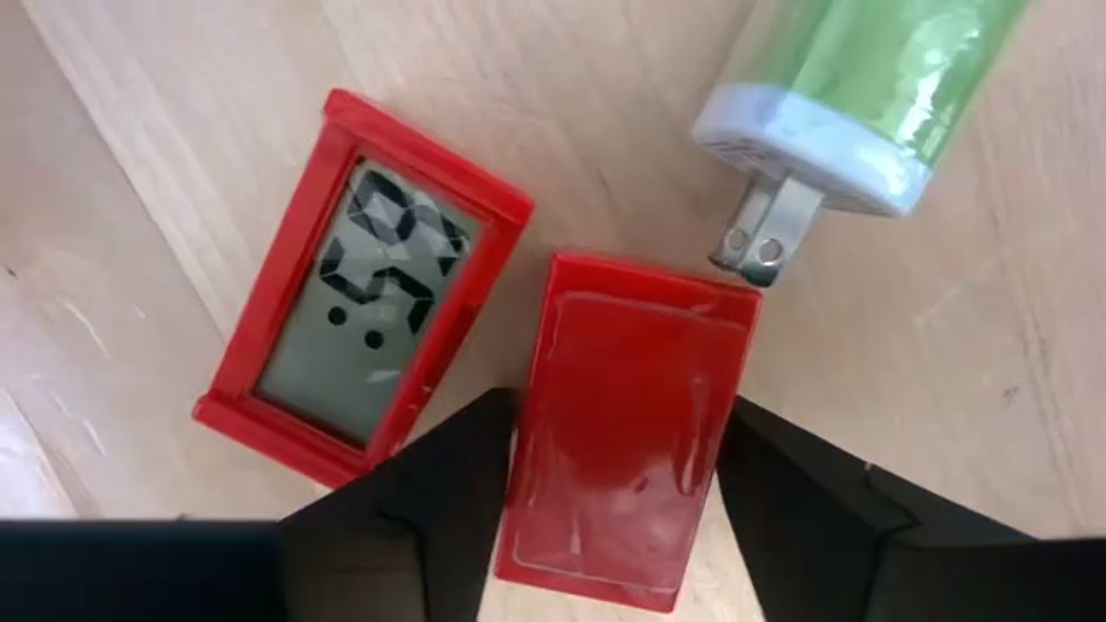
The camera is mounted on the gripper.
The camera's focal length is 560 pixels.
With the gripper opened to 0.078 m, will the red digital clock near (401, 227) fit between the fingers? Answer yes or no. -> yes
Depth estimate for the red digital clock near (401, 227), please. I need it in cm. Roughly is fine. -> 9 cm, roughly.
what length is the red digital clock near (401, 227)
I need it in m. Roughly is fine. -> I make the red digital clock near (401, 227) about 0.06 m.
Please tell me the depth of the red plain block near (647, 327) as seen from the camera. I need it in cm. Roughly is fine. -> Depth: 9 cm.
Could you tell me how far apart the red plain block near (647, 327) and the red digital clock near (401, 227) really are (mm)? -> approx 42 mm
